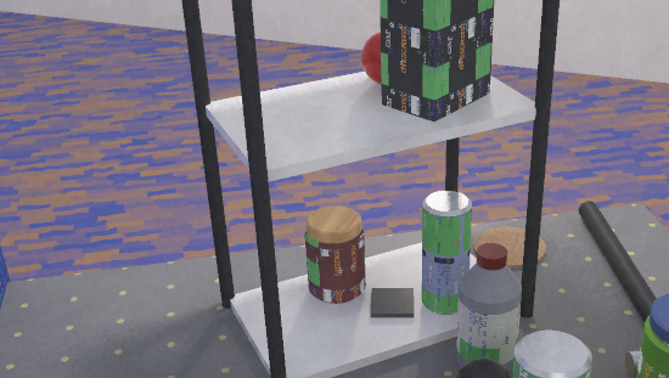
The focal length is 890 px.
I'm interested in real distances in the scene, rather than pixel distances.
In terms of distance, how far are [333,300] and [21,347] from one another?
0.350 meters

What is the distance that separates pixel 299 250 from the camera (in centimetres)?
114.1

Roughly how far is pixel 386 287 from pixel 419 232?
0.147 m

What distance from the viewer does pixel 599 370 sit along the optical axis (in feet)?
2.996

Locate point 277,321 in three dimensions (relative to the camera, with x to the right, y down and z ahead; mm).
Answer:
(-54, 127, 854)

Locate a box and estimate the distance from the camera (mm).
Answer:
[437,22], 812 mm

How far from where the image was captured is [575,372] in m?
0.733

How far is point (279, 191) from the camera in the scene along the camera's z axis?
9.721ft

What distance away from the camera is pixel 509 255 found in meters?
1.102

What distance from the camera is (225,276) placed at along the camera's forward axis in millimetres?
1018

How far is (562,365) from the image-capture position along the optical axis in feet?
2.426

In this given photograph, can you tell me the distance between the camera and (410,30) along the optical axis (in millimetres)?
836

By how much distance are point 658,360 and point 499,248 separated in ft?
0.623

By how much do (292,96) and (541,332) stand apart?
1.154ft

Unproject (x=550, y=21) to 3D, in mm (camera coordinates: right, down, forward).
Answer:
(202, -157, 831)
